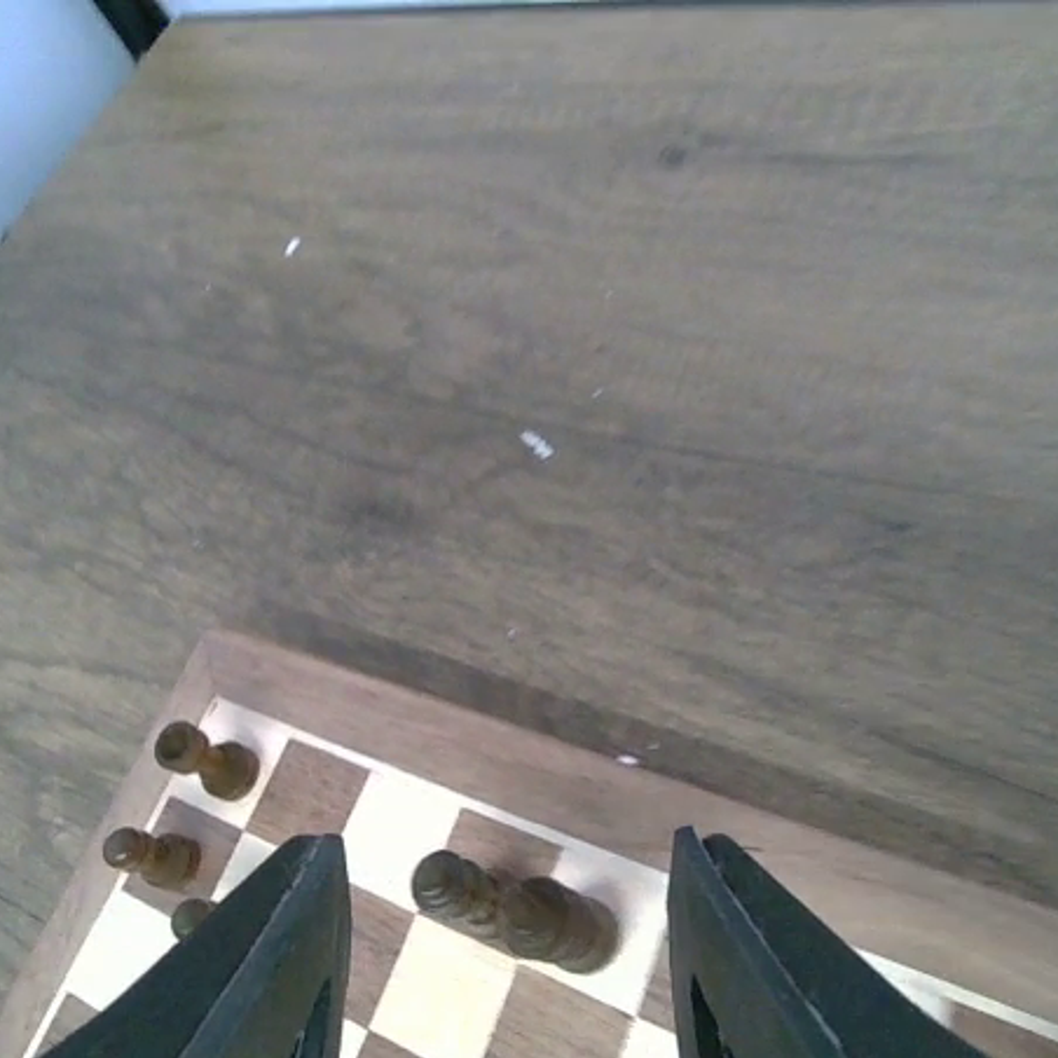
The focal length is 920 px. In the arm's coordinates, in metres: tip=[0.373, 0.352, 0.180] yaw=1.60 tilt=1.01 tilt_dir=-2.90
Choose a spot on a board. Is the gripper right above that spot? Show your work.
Board: pixel (462, 1035)
Going straight down, the gripper lands at: (712, 1017)
Gap right in the image ≈ -0.057 m
Gap up in the image ≈ -0.005 m
Image right, in the arm's axes = (cos(yaw), sin(yaw)) = (cos(1.60), sin(1.60)) = (-0.029, 1.000)
Image up, in the arm's axes = (-sin(yaw), cos(yaw)) = (-1.000, -0.029)
Move = gap right × image right + gap up × image up = -0.057 × (-0.029, 1.000) + (-0.005) × (-1.000, -0.029) = (0.007, -0.057) m
Goal = tip + move = (0.373, 0.352) + (0.007, -0.057) = (0.380, 0.295) m
Length of the move = √(0.007² + (-0.057)²) = 0.057 m
Lined up (within 0.02 m)? 0.057 ≥ 0.02, so no
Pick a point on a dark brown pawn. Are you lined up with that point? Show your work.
Dark brown pawn: pixel (228, 766)
Going straight down, the gripper lands at: (712, 1017)
Gap right in the image ≈ -0.127 m
Gap up in the image ≈ 0.066 m
Image right, in the arm's axes = (cos(yaw), sin(yaw)) = (cos(1.60), sin(1.60)) = (-0.029, 1.000)
Image up, in the arm's axes = (-sin(yaw), cos(yaw)) = (-1.000, -0.029)
Move = gap right × image right + gap up × image up = -0.127 × (-0.029, 1.000) + 0.066 × (-1.000, -0.029) = (-0.062, -0.129) m
Goal = tip + move = (0.373, 0.352) + (-0.062, -0.129) = (0.311, 0.223) m
Length of the move = √((-0.062)² + (-0.129)²) = 0.143 m
Lined up (within 0.02 m)? 0.143 ≥ 0.02, so no
